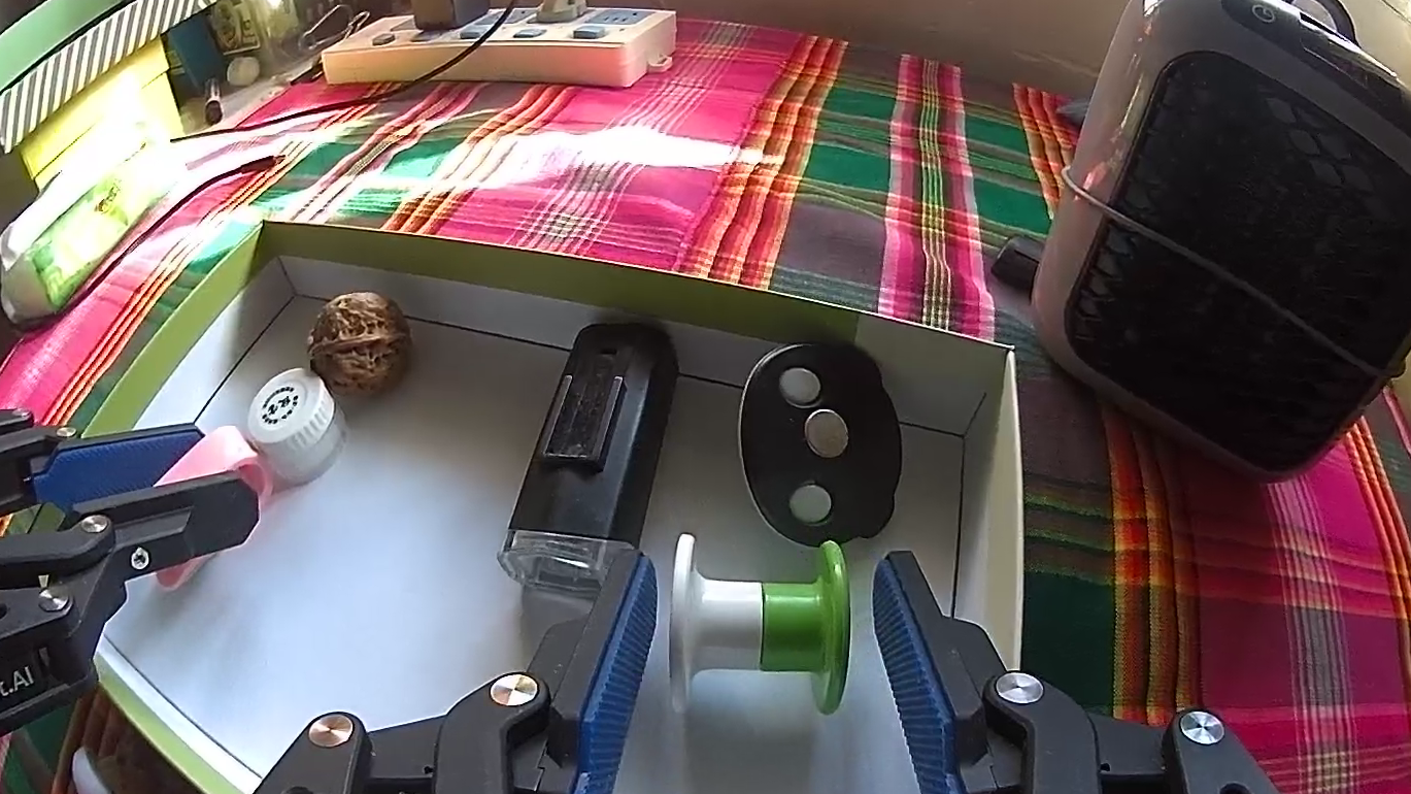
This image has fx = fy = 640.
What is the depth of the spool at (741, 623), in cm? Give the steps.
Physical size ~ 3.0 cm
Endpoints: (670, 621), (849, 627)
Size in pixels = sqrt((849 - 670)**2 + (627 - 621)**2) = 179 px
Depth = focal length * physical size / size in pixels = 640 * 3.0 / 179 = 10.7 cm
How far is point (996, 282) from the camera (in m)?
0.217
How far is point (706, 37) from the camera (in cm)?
36.5
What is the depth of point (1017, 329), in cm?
19.7
